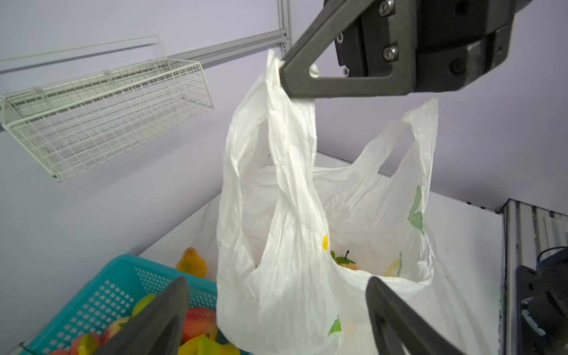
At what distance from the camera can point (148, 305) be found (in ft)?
0.244

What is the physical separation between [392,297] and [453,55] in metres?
0.111

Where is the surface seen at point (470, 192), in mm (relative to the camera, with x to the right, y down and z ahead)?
(569, 49, 591)

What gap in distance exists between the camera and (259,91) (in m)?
0.109

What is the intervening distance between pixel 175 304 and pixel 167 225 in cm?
60.6

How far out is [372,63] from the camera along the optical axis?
12.3cm

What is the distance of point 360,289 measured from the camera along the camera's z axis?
0.523 ft

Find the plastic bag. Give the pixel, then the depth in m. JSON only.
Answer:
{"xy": [277, 215], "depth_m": 0.127}

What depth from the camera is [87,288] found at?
0.372 meters

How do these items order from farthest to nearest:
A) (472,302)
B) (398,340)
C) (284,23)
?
(284,23) > (472,302) > (398,340)

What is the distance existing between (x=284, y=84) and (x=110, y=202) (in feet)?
1.826

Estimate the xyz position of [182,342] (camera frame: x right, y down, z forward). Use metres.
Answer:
(-0.156, 0.254, 0.323)

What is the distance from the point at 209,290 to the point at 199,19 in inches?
22.33

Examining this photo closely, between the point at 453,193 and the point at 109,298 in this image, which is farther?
the point at 453,193

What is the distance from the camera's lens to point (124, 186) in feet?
1.593

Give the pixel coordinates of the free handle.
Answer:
[421, 132]

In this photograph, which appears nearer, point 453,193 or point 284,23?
point 453,193

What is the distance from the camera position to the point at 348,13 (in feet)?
0.331

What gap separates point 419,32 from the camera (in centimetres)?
11.0
